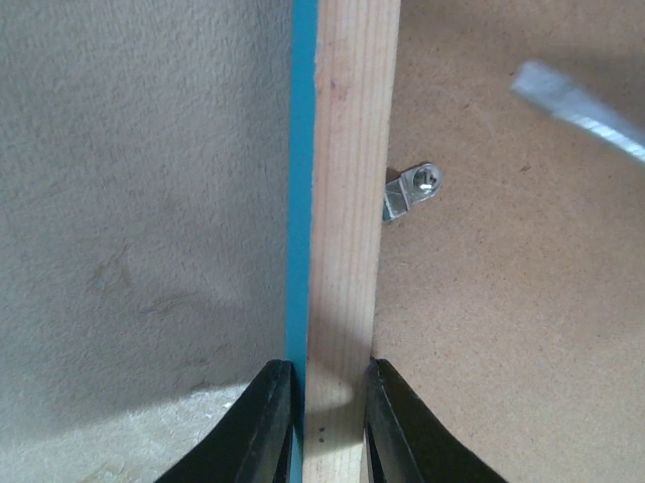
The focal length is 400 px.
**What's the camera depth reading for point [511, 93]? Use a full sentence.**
Point [511, 93] is at a depth of 9.1 centimeters.

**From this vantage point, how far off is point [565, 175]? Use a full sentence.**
Seen from the camera, point [565, 175] lies at a depth of 10.0 centimeters.

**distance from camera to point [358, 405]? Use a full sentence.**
Point [358, 405] is at a depth of 8.4 centimeters.

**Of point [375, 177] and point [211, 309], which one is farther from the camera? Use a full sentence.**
Given point [211, 309] and point [375, 177], the farther one from the lens is point [211, 309].

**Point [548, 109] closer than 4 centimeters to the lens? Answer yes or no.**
no

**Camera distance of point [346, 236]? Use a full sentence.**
The distance between the lens and point [346, 236] is 7.3 centimeters.

